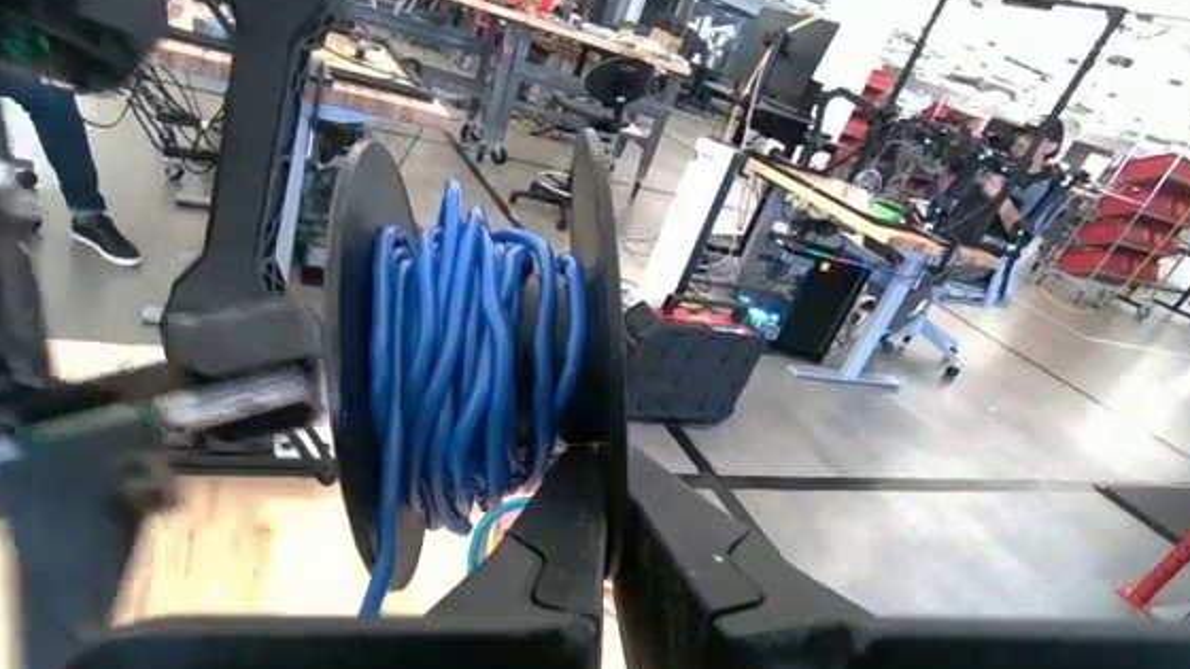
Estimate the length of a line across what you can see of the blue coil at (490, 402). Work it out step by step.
True size ≈ 3.2 cm
Endpoints: (369, 397), (567, 406)
Size in the image = √((567 − 369)² + (406 − 397)²) = 198 px
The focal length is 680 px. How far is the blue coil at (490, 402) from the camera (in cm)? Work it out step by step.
Depth = focal length × true size ÷ size in the image = 680 × 3.2 ÷ 198 = 11.0 cm
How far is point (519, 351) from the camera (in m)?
0.11
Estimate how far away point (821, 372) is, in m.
3.11
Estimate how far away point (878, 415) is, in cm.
292.3
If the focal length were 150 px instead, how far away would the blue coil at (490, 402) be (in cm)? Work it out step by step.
Depth = focal length × true size ÷ size in the image = 150 × 3.2 ÷ 198 = 2.4 cm
